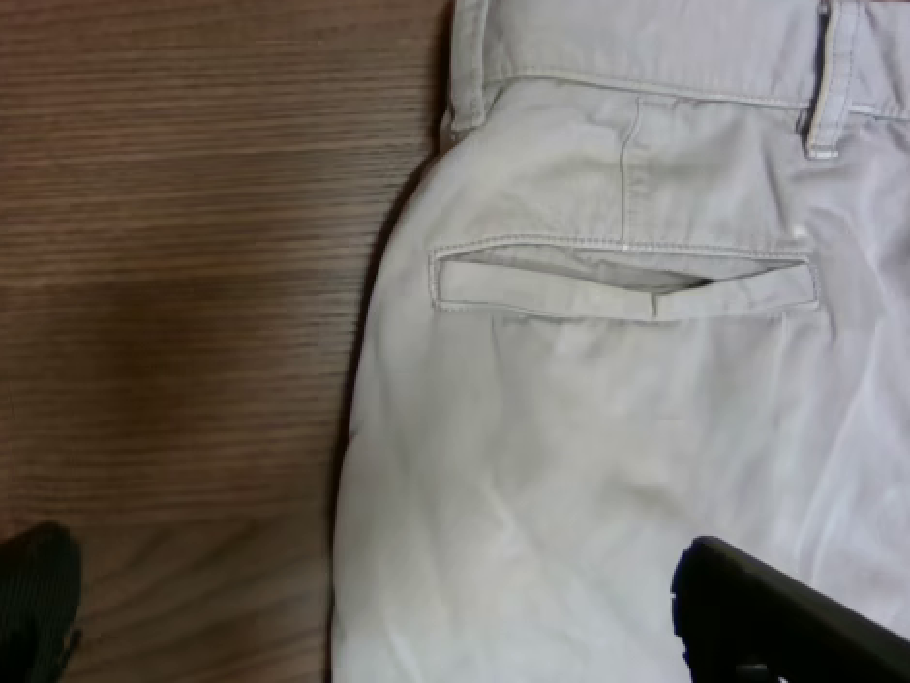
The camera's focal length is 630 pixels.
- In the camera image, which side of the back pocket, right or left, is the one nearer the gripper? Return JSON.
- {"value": "left"}
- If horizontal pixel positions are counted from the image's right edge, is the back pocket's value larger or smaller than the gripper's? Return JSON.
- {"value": "smaller"}
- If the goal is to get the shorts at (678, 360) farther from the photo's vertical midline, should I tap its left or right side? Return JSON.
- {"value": "left"}
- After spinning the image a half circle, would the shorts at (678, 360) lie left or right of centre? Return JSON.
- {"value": "left"}
